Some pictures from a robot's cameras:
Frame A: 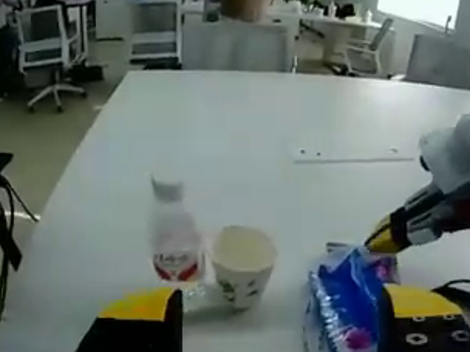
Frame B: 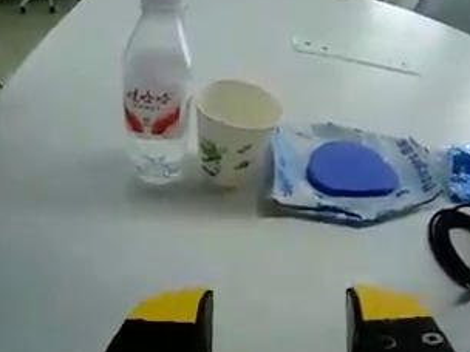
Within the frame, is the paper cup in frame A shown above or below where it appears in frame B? below
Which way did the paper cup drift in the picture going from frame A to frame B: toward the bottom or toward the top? toward the top
